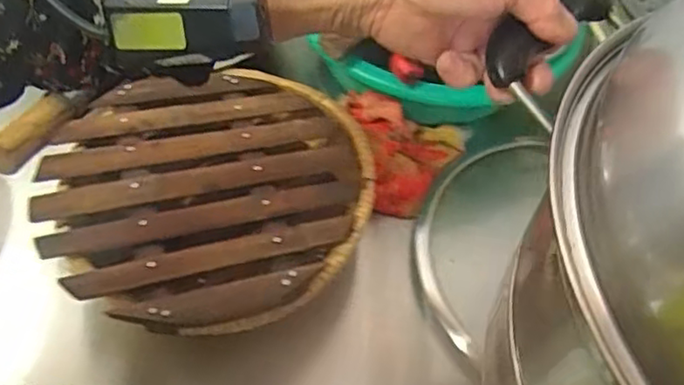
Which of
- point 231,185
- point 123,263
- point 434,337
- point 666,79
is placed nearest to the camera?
point 666,79

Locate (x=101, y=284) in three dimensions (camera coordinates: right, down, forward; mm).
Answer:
(-185, 70, 505)

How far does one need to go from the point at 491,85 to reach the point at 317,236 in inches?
10.12

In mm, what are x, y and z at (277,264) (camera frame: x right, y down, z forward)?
(-52, 59, 527)

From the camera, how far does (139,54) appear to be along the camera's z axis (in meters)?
0.287

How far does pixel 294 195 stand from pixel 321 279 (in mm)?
81

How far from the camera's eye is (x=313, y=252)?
1.781 ft

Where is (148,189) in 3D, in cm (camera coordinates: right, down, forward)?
(-16.7, -0.2, 56.7)

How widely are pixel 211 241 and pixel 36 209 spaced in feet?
0.480

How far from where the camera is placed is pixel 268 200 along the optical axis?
22.37 inches

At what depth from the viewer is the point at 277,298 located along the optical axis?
51.7 centimetres

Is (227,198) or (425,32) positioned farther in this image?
(227,198)

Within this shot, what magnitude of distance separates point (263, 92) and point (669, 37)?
439 mm

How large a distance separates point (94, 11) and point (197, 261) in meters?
0.266

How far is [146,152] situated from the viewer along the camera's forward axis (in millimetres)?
591

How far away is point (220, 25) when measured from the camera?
0.898 ft

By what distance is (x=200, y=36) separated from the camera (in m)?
0.277

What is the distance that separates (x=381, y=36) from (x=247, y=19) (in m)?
0.082

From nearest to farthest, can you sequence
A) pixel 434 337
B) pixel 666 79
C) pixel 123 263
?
1. pixel 666 79
2. pixel 123 263
3. pixel 434 337

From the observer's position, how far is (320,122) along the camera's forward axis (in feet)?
2.099

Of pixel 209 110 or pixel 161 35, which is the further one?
pixel 209 110

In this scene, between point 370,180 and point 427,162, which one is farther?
point 427,162

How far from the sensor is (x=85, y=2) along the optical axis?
0.972ft
